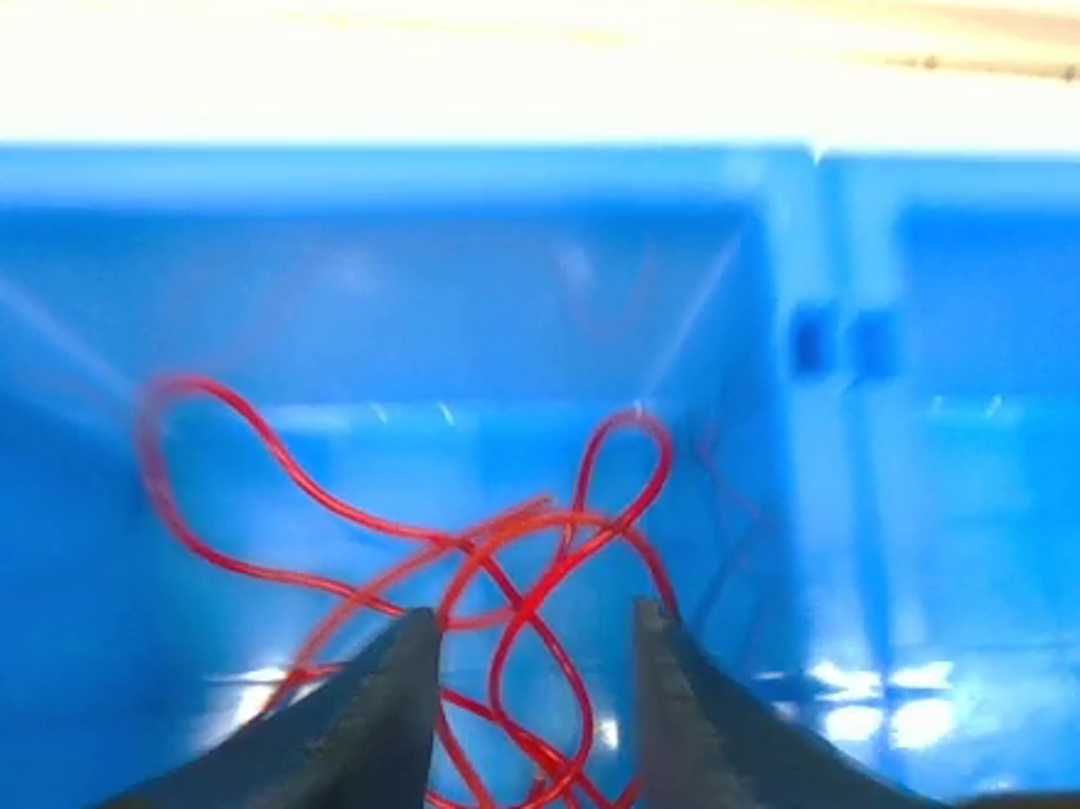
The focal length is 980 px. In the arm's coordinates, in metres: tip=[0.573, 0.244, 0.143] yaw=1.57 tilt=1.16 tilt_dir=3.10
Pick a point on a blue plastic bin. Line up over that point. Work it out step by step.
Blue plastic bin: pixel (997, 512)
Going straight down, the gripper lands at: (514, 687)
Error right in the image: about 0.134 m
Error up in the image: about 0.049 m
Image right, in the arm's axes = (cos(yaw), sin(yaw)) = (cos(1.57), sin(1.57)) = (0.001, 1.000)
Image up, in the arm's axes = (-sin(yaw), cos(yaw)) = (-1.000, 0.001)
Move = error right * image right + error up * image up = 0.134 * (0.001, 1.000) + 0.049 * (-1.000, 0.001) = (-0.049, 0.134) m
Target = tip + move = (0.573, 0.244) + (-0.049, 0.134) = (0.524, 0.378) m
Distance to move = sqrt((-0.049)^2 + 0.134^2) = 0.143 m
Lined up to begin with (within 0.02 m)? 0.143 >= 0.02, so no
